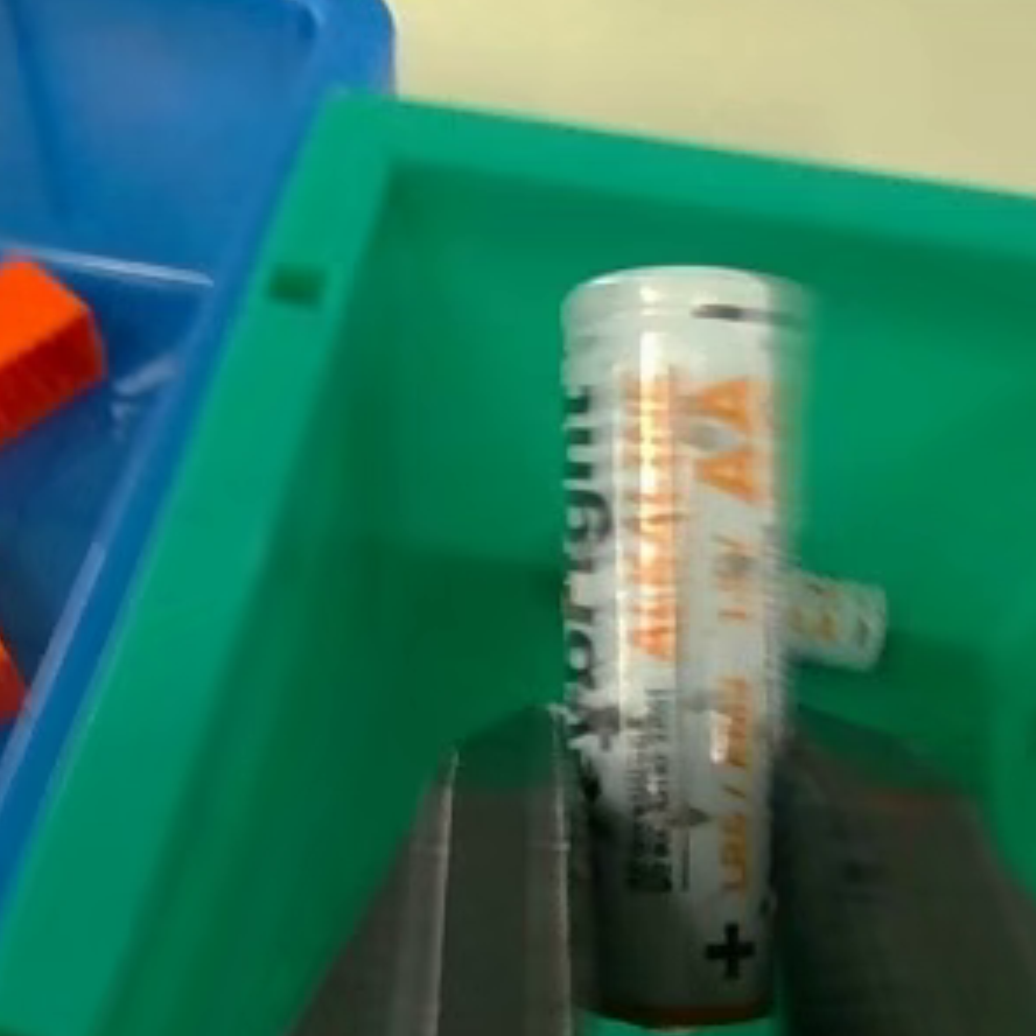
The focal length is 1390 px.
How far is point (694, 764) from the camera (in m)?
0.084
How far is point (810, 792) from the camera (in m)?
0.079
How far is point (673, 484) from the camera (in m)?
0.087
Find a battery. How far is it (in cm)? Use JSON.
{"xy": [684, 635], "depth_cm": 8.5}
